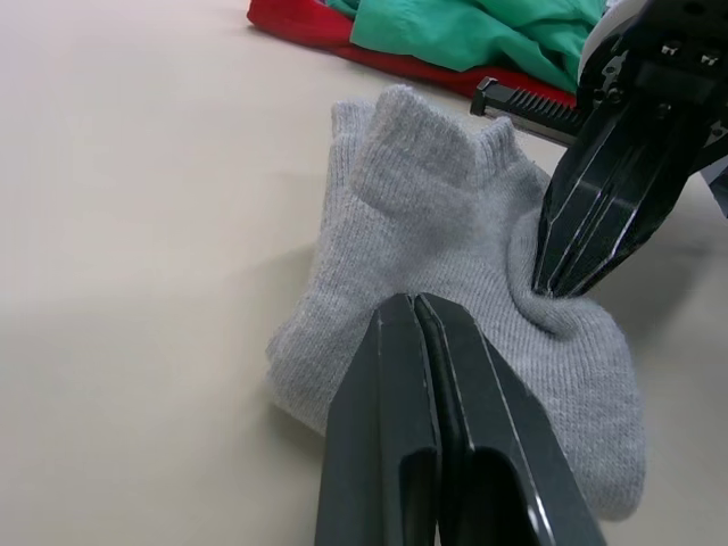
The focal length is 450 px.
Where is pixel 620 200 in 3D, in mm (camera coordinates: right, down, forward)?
(71, -19, 121)

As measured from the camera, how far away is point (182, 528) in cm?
7.8

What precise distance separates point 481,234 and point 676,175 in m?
0.060

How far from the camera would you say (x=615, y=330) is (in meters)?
0.098

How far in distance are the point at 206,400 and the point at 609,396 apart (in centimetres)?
8.2

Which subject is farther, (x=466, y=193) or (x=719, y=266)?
(x=719, y=266)

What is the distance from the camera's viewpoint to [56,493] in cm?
7.8

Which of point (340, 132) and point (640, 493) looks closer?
point (640, 493)

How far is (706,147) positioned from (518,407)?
0.126 m

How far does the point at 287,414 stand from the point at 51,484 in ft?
0.139

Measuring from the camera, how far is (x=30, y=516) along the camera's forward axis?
0.075 m

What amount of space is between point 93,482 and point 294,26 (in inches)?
10.04

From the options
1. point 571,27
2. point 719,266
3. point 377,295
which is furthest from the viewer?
point 571,27

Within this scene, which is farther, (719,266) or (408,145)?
(719,266)

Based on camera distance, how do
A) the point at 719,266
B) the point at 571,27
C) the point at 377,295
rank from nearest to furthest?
the point at 377,295
the point at 719,266
the point at 571,27

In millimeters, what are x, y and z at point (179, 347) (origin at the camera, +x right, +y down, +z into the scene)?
(-41, 17, 100)

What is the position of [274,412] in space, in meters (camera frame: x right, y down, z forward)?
(-0.018, 0.029, 0.093)

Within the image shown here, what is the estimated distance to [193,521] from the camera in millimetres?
79

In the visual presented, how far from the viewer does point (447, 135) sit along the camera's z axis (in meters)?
0.111

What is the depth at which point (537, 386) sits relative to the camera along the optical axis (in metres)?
0.092

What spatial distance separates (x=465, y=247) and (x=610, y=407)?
49 mm

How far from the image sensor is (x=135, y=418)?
0.291ft

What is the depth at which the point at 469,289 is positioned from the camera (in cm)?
11.0
